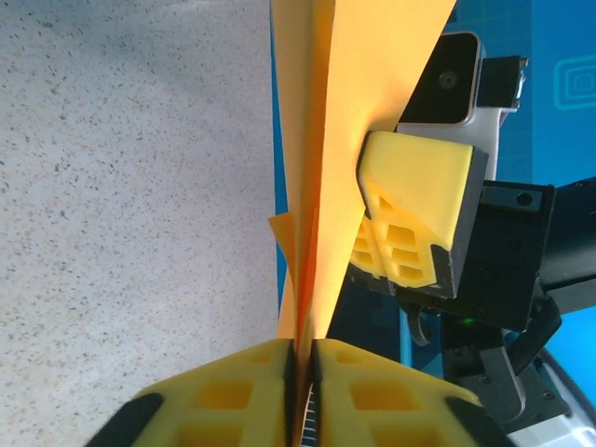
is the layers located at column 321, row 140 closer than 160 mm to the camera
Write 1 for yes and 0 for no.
1
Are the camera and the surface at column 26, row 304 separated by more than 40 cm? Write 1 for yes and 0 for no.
0
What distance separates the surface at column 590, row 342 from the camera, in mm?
494 mm.
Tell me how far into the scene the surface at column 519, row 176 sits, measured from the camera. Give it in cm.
About 55.4 cm from the camera.
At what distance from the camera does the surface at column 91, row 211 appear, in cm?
It's roughly 27.6 cm from the lens.
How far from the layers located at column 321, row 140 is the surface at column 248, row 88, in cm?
About 48.6 cm.
